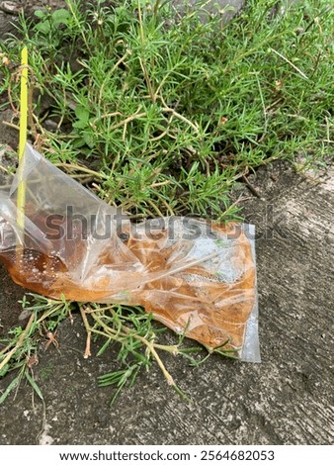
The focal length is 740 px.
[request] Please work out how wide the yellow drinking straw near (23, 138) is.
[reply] ~5mm
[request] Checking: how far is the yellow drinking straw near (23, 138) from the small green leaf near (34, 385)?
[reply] ~200mm
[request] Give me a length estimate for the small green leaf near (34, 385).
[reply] ~24mm
